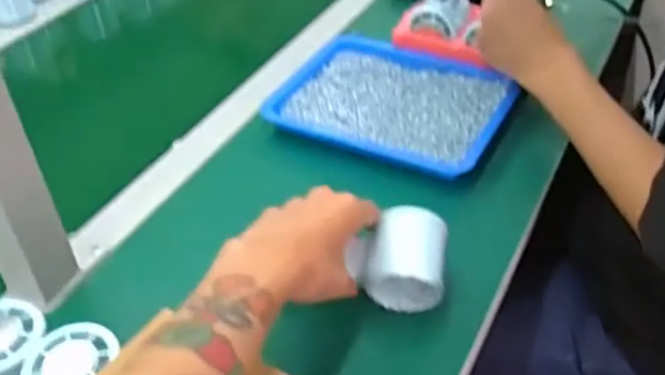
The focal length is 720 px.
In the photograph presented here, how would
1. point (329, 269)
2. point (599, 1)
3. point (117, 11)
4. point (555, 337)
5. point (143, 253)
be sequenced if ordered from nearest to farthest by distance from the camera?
point (329, 269) < point (143, 253) < point (555, 337) < point (599, 1) < point (117, 11)

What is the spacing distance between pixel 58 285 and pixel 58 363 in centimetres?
12.0

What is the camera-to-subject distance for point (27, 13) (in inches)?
36.67

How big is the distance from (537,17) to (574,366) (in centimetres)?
32.7

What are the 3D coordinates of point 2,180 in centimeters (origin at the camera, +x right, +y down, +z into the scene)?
(-21.6, -0.5, 48.9)

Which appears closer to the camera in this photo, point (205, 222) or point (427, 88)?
point (205, 222)

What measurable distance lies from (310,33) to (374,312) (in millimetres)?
429

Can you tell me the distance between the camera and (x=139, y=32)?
5.156 feet

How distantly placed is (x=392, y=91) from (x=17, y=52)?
501 mm

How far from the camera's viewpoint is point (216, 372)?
315mm

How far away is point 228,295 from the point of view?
37.0 cm

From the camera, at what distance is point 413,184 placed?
2.132ft

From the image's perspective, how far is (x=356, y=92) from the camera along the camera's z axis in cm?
74.9

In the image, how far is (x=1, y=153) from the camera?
483 millimetres

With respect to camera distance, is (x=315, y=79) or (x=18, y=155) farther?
(x=315, y=79)

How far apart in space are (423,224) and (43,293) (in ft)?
0.942

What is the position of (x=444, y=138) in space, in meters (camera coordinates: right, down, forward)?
(0.105, -0.046, 0.674)

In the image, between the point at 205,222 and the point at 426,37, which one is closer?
the point at 205,222

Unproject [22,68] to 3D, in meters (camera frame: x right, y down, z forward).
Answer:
(-0.395, -0.152, 0.949)

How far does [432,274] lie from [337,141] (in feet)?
0.689

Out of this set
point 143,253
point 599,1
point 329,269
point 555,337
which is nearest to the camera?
point 329,269

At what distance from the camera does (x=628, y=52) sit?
968 mm

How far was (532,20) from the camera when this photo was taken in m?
0.638
